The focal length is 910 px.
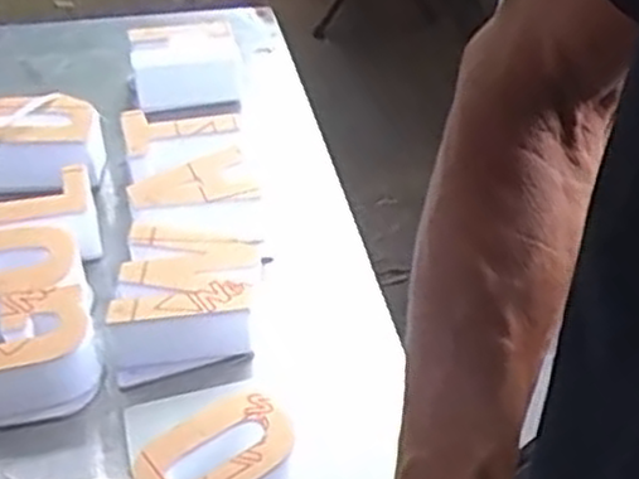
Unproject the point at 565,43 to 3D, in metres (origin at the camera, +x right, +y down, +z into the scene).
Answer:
(0.098, -0.078, 0.357)

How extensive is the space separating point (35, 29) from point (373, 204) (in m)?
1.005

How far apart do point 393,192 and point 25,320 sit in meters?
1.276

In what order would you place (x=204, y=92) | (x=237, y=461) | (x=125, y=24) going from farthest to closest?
1. (x=125, y=24)
2. (x=204, y=92)
3. (x=237, y=461)

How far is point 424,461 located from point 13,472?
0.270 metres

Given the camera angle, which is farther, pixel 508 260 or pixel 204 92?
pixel 204 92

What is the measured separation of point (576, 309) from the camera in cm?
31.9

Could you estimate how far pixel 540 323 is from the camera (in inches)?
15.74

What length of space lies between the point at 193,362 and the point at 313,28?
1.854 m

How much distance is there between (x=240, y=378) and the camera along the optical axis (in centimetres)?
57.9

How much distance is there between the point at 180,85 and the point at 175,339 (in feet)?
0.810

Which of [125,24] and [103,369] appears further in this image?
[125,24]

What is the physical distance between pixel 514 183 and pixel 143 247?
0.287m

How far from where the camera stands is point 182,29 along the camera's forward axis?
780 millimetres

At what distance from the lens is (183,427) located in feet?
1.634

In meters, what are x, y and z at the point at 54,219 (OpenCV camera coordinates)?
(-0.167, -0.012, 0.616)

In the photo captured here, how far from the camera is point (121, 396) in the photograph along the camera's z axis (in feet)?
1.877

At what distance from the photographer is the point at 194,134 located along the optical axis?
26.80 inches

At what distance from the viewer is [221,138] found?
26.74 inches

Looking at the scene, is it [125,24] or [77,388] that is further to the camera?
[125,24]

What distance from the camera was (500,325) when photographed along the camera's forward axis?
15.11 inches

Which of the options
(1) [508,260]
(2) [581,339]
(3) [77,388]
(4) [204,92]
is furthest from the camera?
(4) [204,92]

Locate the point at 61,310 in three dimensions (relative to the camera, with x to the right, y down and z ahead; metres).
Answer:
(-0.148, 0.042, 0.559)
